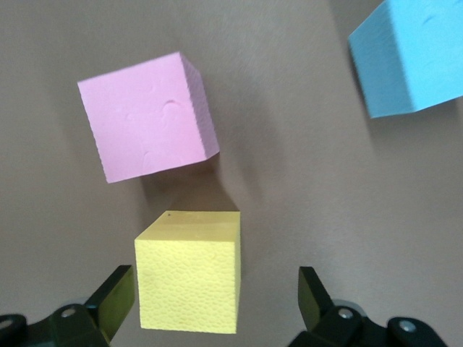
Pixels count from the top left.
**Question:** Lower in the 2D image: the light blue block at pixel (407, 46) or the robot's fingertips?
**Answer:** The robot's fingertips.

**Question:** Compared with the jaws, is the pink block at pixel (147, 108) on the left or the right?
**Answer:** left

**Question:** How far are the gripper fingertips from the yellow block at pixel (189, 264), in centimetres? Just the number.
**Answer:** 1.9

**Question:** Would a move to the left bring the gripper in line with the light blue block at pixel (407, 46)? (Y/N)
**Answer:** N.

